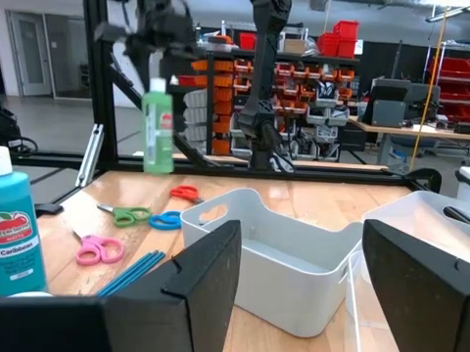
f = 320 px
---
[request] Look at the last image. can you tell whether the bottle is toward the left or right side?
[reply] left
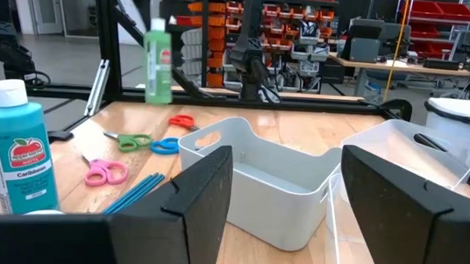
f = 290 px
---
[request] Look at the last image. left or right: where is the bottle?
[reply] left
